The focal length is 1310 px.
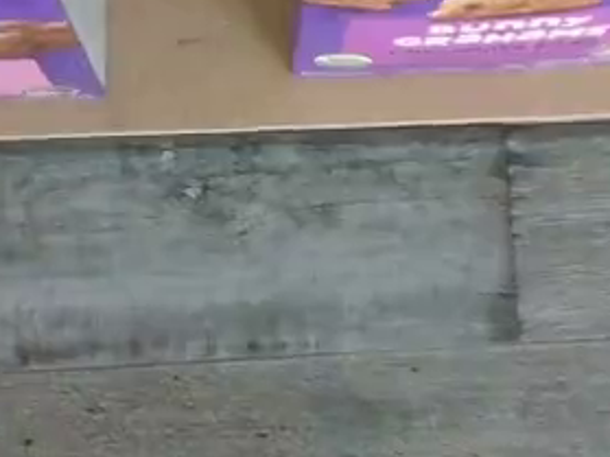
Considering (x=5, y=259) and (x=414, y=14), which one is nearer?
(x=414, y=14)

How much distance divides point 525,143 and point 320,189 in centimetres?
9.1

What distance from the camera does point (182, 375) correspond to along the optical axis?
1.843 ft

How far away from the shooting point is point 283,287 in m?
0.57

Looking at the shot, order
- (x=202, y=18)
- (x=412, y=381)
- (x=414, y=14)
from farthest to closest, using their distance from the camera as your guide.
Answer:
(x=412, y=381), (x=202, y=18), (x=414, y=14)

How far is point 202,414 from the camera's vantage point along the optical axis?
0.56 m

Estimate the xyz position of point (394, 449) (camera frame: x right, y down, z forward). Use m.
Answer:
(0.039, 0.094, 0.561)

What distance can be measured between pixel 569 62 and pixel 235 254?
0.531ft

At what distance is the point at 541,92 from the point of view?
0.52 metres

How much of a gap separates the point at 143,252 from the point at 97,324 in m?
0.04

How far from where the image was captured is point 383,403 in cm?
56.4

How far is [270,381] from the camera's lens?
56.3 centimetres

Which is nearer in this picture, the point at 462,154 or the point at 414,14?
the point at 414,14

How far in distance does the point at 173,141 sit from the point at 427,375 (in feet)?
0.49

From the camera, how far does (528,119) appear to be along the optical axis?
517 millimetres

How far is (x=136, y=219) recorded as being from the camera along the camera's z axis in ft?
1.87

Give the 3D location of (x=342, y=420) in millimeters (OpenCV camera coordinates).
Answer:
(16, 82, 562)

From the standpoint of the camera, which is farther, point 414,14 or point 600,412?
point 600,412

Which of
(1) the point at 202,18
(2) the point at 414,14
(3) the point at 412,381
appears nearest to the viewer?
(2) the point at 414,14

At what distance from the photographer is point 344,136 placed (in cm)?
57.9

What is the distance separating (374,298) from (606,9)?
0.590 feet

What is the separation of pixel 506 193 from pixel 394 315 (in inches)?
2.84

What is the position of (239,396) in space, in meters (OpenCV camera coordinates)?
(-0.028, 0.072, 0.561)
